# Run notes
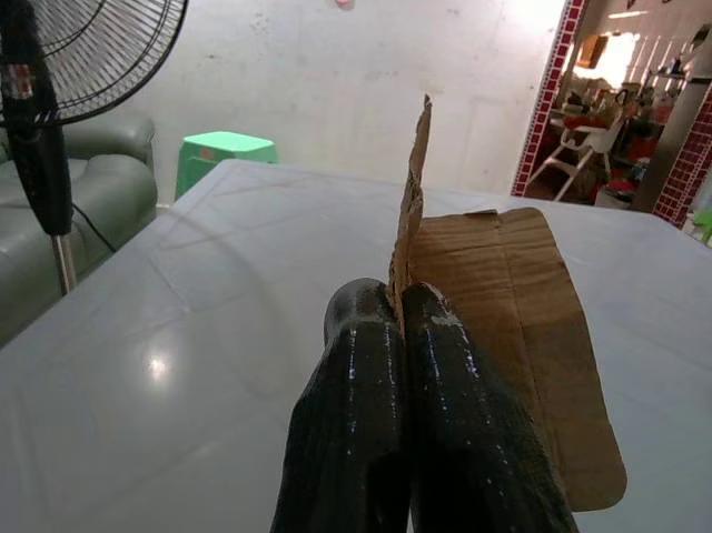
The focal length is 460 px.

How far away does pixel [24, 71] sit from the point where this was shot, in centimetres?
56.2
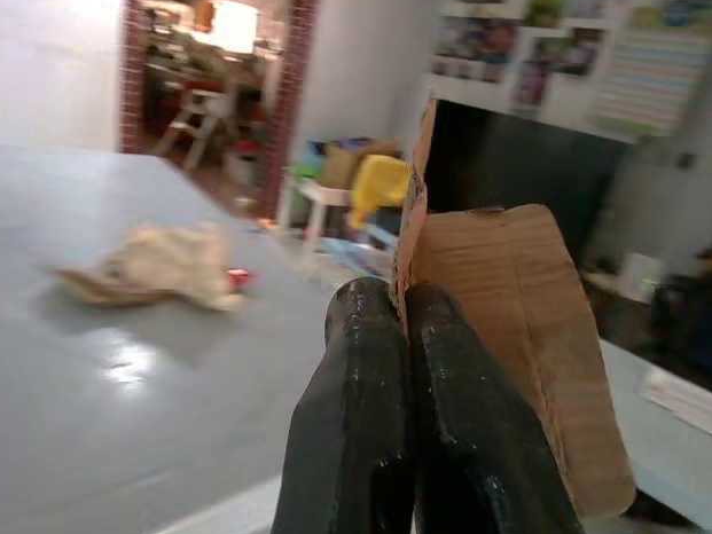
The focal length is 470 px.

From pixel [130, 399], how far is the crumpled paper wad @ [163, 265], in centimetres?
15.8
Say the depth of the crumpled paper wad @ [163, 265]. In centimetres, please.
45.3
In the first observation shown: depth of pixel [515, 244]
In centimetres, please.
15.9
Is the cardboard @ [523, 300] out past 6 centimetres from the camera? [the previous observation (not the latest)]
yes
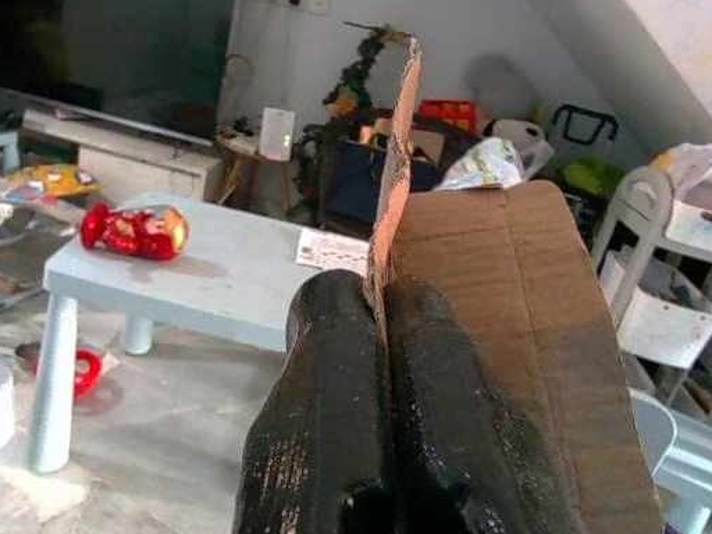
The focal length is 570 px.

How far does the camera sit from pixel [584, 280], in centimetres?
13.7
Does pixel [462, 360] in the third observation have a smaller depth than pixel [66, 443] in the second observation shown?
yes
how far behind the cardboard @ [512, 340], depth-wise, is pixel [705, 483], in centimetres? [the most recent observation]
108.3
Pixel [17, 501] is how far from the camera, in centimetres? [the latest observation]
105.5
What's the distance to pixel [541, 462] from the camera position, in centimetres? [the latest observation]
6.3
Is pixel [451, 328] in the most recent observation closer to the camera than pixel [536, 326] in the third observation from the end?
yes
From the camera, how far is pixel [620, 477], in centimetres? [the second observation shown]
11.6
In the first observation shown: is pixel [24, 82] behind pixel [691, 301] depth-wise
yes
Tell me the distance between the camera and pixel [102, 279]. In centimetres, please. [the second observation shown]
44.7
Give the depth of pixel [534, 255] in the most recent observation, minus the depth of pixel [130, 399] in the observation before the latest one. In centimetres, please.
-18.6
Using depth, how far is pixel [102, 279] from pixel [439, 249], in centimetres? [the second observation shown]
39.7
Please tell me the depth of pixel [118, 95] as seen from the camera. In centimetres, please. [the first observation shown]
56.0
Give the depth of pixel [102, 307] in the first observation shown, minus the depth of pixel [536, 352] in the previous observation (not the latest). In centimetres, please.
20.0
